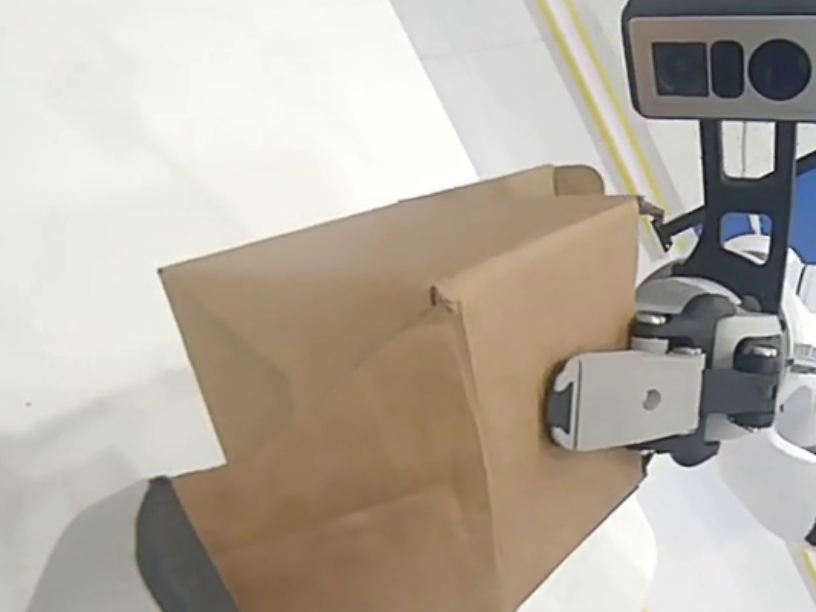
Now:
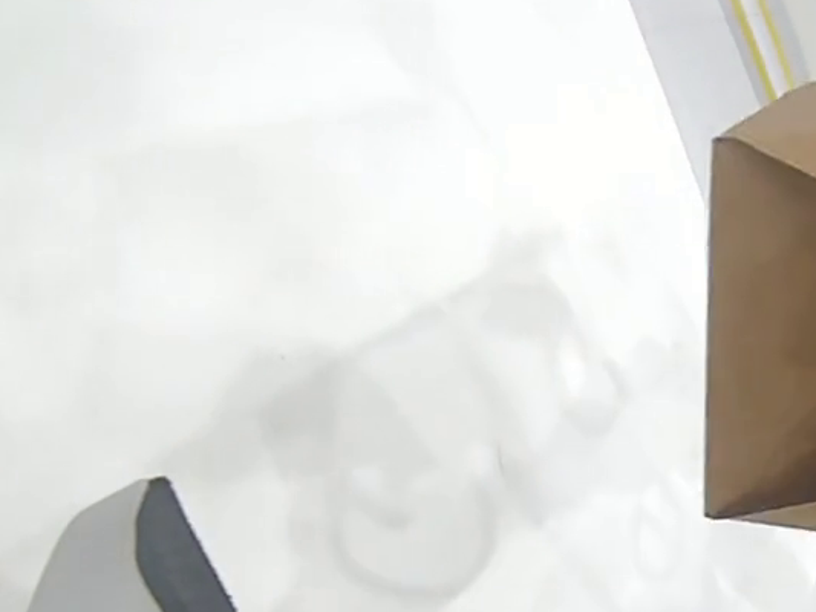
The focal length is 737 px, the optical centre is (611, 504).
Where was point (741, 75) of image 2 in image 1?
[561, 93]
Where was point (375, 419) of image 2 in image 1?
[142, 470]
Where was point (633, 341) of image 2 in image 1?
hidden
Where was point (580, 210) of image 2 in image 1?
hidden
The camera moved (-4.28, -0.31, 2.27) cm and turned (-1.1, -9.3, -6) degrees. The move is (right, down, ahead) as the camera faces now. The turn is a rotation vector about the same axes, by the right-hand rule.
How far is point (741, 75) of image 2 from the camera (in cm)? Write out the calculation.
In image 1: (561, 93)
Lens distortion: too large to triangulate
Depth by eye ≈ 248.8 cm
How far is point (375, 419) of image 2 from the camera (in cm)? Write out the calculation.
In image 1: (142, 470)
Lens distortion: too large to triangulate
Depth by eye ≈ 29.3 cm
